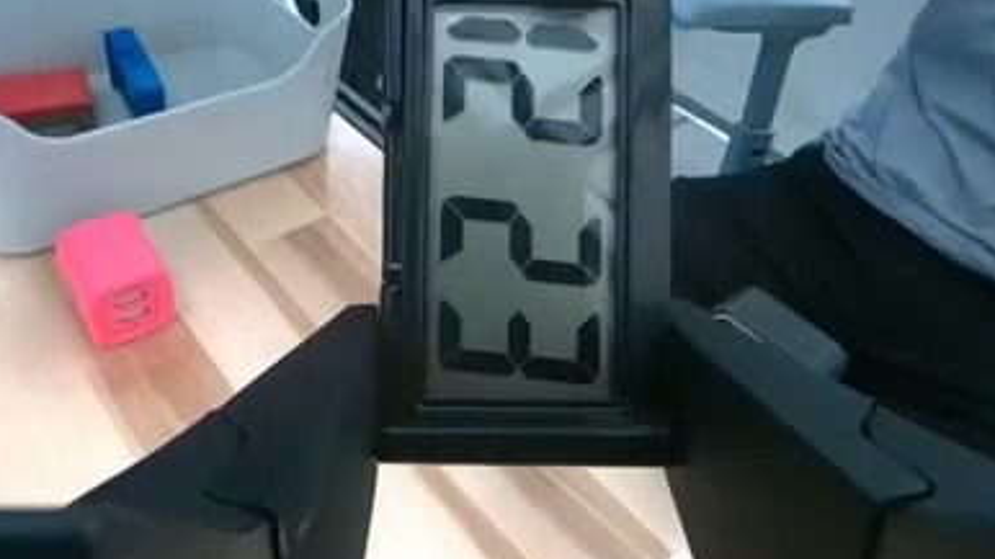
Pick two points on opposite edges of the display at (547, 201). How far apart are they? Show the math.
Real size ≈ 3.3 cm
Endpoints: (386, 199), (667, 204)
Size in pixels = √((667 - 386)² + (204 - 199)²) = 281 px
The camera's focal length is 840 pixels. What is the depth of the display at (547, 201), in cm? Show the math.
Depth = focal length · real size / size in pixels = 840 · 3.3 / 281 = 9.9 cm
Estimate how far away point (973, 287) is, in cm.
69.2
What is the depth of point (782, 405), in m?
0.074
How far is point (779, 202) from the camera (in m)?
0.797
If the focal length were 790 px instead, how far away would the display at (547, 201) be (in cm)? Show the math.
Depth = focal length · real size / size in pixels = 790 · 3.3 / 281 = 9.3 cm
